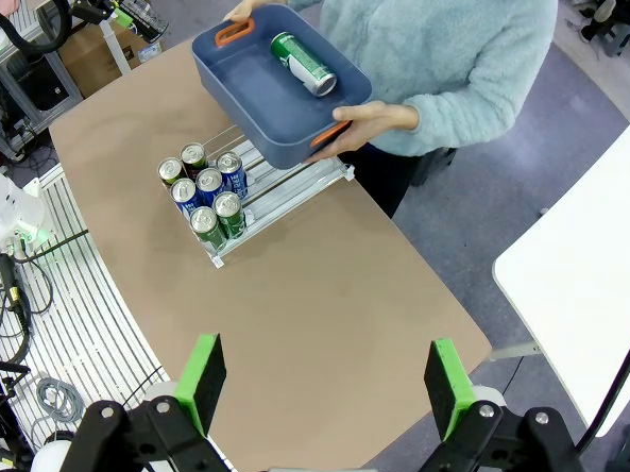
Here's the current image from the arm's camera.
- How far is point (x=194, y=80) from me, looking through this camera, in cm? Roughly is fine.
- 98 centimeters
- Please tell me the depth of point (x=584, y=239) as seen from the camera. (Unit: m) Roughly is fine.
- 0.88 meters
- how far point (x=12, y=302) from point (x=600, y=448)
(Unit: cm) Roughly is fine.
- 278 centimeters
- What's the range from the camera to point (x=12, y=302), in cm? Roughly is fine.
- 82 centimeters
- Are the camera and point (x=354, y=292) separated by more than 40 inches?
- no
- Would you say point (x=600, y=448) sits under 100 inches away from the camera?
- yes
